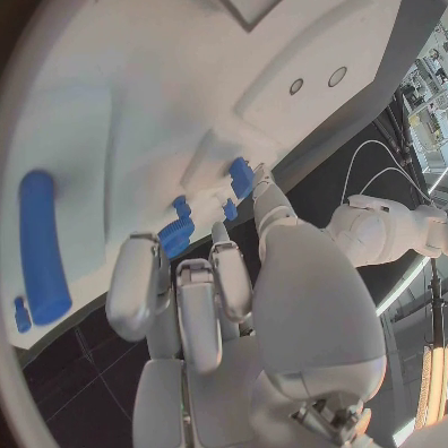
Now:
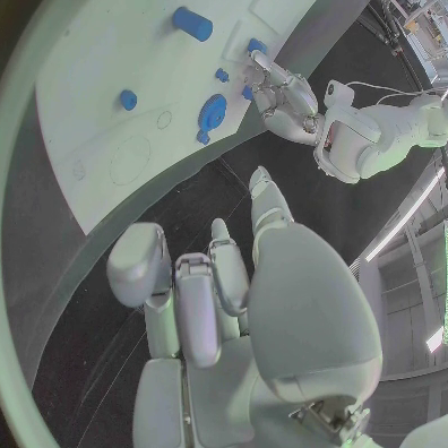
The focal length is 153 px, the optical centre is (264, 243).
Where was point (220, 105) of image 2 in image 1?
[181, 236]
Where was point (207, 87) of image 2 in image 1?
[160, 218]
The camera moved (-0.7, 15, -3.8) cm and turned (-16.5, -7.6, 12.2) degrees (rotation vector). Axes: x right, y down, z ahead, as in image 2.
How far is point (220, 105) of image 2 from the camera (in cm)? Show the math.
Match in image 1: (181, 236)
Lens distortion: too large to triangulate
Estimated depth ≈ 21.3 cm
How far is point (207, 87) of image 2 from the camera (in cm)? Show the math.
Match in image 1: (160, 218)
Lens distortion: too large to triangulate
Estimated depth ≈ 17.6 cm
